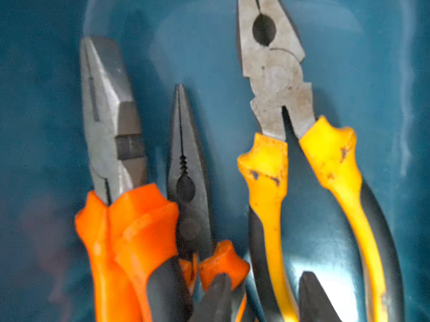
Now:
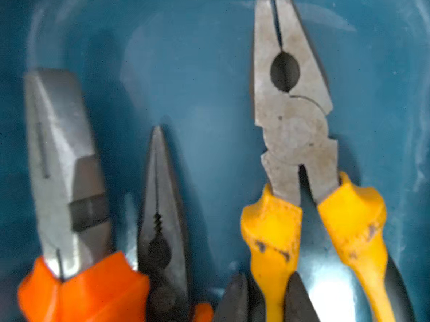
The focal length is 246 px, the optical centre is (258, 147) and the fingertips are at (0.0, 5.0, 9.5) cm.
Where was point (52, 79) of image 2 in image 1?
[101, 43]
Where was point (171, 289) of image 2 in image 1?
[196, 220]
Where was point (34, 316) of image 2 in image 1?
[87, 238]
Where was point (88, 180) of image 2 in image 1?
[128, 121]
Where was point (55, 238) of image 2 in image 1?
[103, 170]
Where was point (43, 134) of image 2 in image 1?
[94, 86]
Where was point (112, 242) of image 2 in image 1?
[146, 180]
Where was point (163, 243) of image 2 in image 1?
[188, 181]
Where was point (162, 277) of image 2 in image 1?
[188, 210]
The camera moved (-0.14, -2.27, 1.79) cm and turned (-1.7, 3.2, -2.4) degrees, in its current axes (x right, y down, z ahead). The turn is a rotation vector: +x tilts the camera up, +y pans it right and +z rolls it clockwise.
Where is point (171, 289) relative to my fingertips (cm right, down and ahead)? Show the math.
In image 1: (196, 220)
Lens distortion: small
Corrected for the turn = (196, 220) rotated by (1.7, -3.2, 2.4) degrees = (179, 210)
Shift in y = 210 − 289 = -79 px
Pixels from centre = 210 − 147 = 63 px
Depth = (focal length × move down − pixels from centre × move ahead) / shift = (246 × (-2.27) − 63 × 1.79) / (-79) = (-558.42 − 112.77) / (-79) = -671.19 / (-79) = 8.5 cm
Right of the camera ≈ -3.0 cm
Down from the camera ≈ 4.6 cm
Offset = (right, down, depth) − fingertips = (-3.0, 4.6, 8.5) − (0.0, 5.0, 9.5) = (-3.0, -0.4, -1.0) cm
Is that point where the fingertips would close? maybe
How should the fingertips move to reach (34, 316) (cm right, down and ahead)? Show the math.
In image 1: (87, 238)
Lens distortion: small
Corrected for the turn = (87, 238) rotated by (1.7, -3.2, 2.4) degrees = (64, 226)
Shift in y = 226 − 316 = -90 px
Pixels from centre = 226 − 147 = 79 px
Depth = (focal length × move down − pixels from centre × move ahead) / shift = (246 × (-2.27) − 79 × 1.79) / (-90) = (-558.42 − 141.41) / (-90) = -699.83 / (-90) = 7.8 cm
Right of the camera ≈ -7.1 cm
Down from the camera ≈ 5.0 cm
Offset = (right, down, depth) − fingertips = (-7.1, 5.0, 7.8) − (0.0, 5.0, 9.5) = (-7.1, 0.0, -1.7) cm
Is that point where the fingertips would close? no
